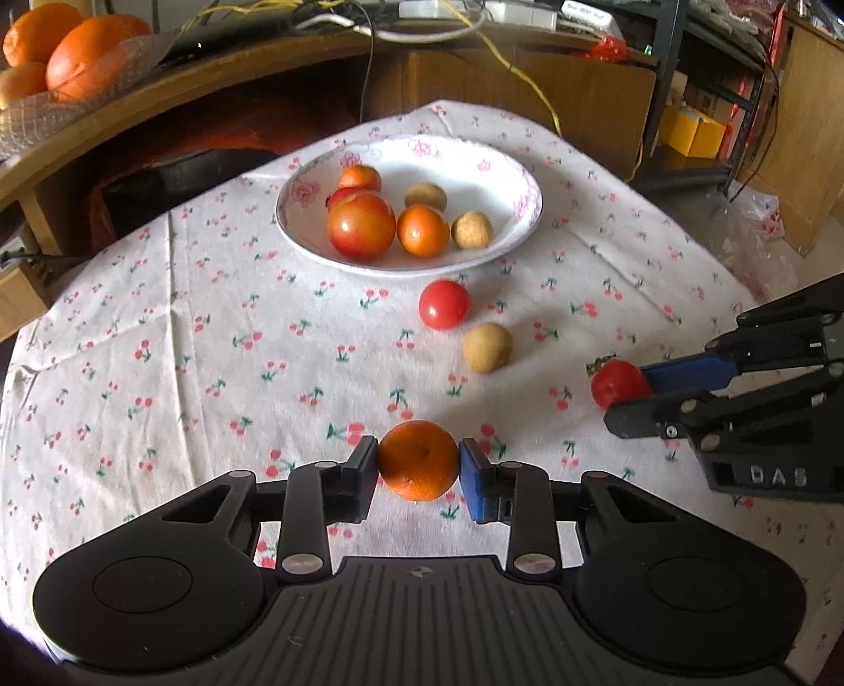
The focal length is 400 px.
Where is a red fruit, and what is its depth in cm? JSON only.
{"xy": [362, 225], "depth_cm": 21.0}
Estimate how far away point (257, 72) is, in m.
0.253
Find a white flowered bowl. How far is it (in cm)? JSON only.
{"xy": [481, 179], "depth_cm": 28.6}
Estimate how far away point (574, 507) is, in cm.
8.6
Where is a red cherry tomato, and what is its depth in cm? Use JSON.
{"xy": [443, 301], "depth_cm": 20.3}
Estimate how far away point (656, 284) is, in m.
0.238
